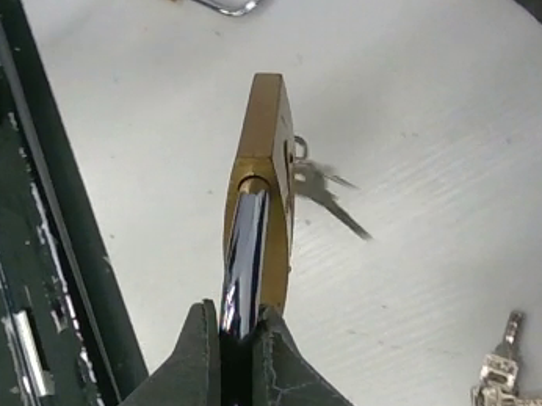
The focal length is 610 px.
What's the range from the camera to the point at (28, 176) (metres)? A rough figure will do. 0.49 metres
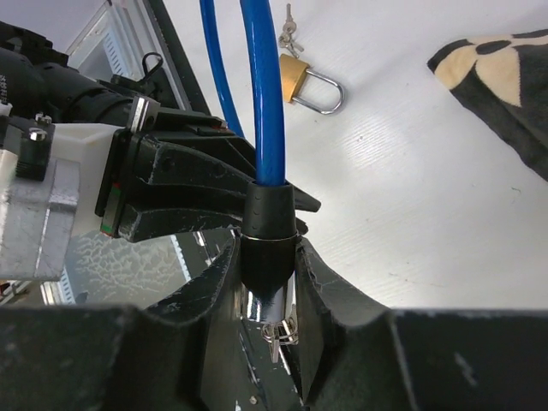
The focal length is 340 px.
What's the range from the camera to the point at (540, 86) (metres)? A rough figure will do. 0.27 metres
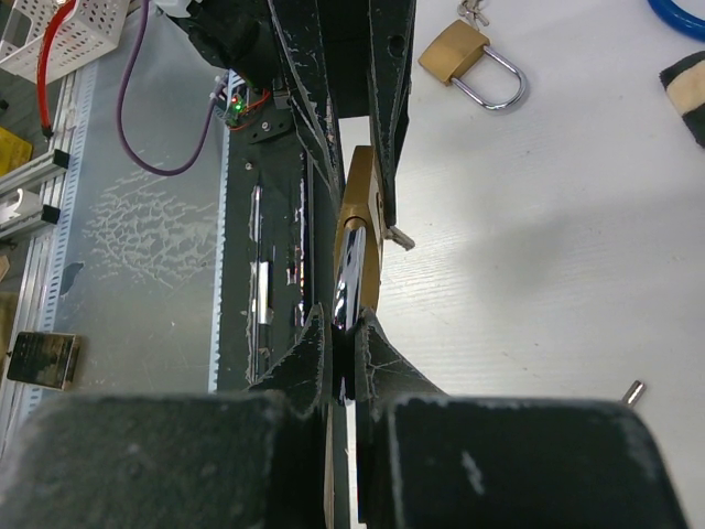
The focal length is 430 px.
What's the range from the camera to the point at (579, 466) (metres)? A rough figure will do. 0.03 metres
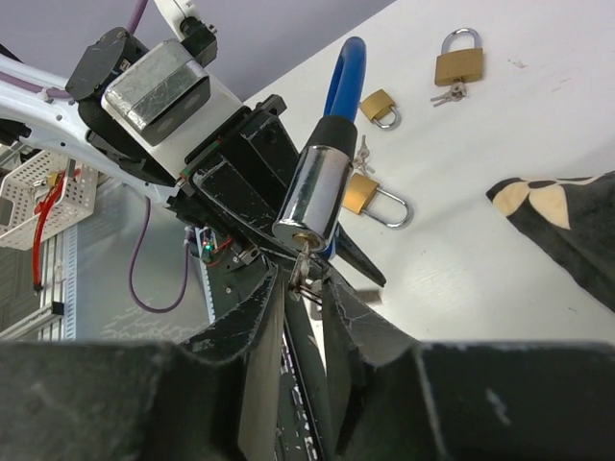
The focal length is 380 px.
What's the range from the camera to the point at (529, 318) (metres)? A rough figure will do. 0.43 metres
